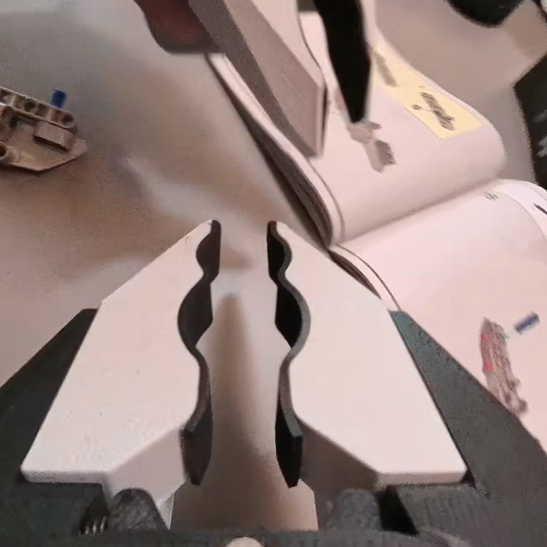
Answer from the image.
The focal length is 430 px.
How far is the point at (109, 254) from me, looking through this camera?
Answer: 170 millimetres
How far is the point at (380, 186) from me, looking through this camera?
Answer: 209 millimetres
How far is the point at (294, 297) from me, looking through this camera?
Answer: 100 millimetres
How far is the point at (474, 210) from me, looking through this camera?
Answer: 225 millimetres
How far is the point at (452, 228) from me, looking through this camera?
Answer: 216 millimetres
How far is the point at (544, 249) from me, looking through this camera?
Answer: 227 millimetres
